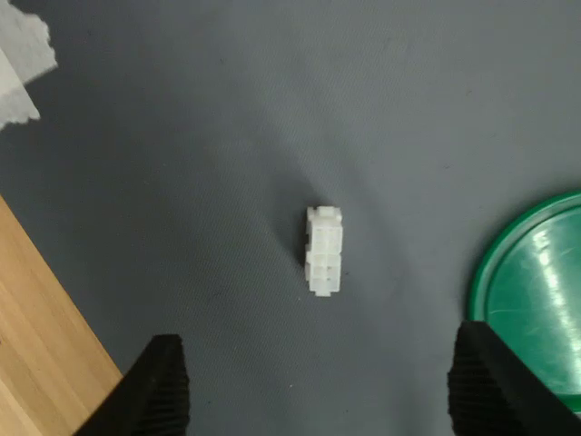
The physical width of the terminal seen at [326, 252] comes out to 1.2 cm.
The longest measurement of the terminal seen at [326, 252] is around 2.9 cm.
Measured from the camera, the terminal seen at [326, 252] is 17.5 cm away.
